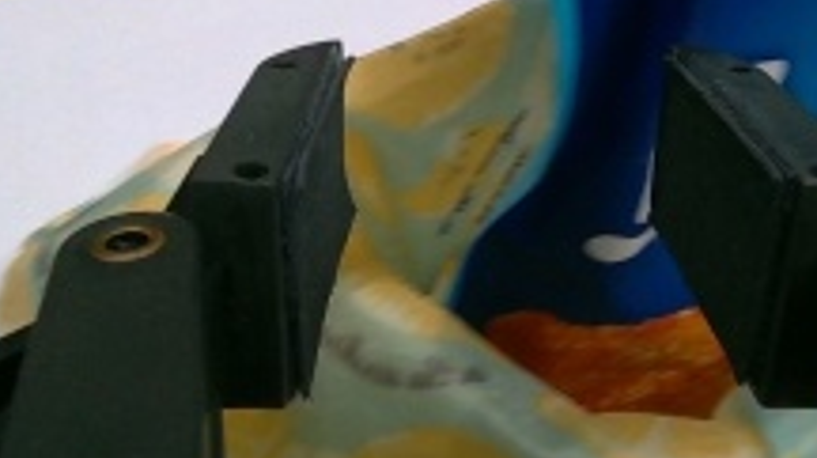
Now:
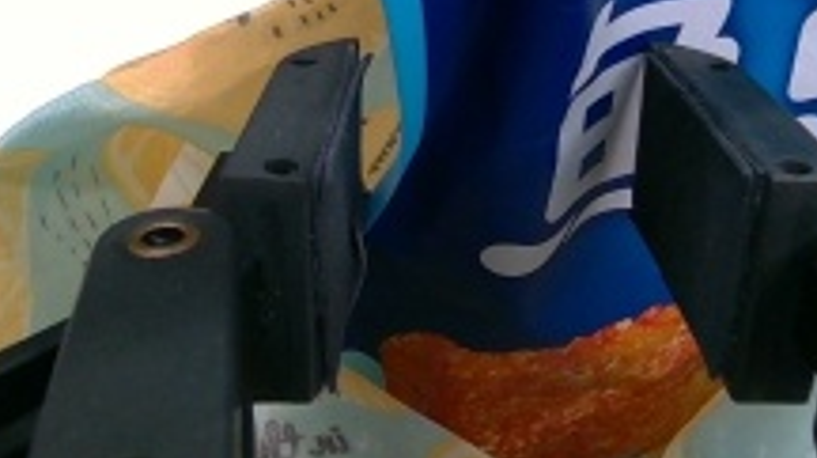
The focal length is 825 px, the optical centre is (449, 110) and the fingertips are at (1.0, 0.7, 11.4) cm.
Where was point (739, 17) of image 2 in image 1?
[792, 78]
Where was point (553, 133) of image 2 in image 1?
[647, 153]
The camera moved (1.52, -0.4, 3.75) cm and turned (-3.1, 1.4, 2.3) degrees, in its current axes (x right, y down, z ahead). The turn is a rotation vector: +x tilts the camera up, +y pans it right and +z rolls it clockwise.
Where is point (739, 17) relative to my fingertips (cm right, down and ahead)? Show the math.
Same point in image 1: (792, 78)
Lens distortion: too large to triangulate
Depth by eye ≈ 11.7 cm
Right of the camera = (x − centre x) × depth / focal length = (739 − 449) × 11.7 / 825 = 4.1 cm
Down from the camera = (y − centre y) × depth / focal length = (17 − 110) × 11.7 / 825 = -1.3 cm
Offset = (right, down, depth) − fingertips = (4.1, -1.3, 11.7) − (1.0, 0.7, 11.4) = (3.1, -2.0, 0.3) cm
Between the fingers? no
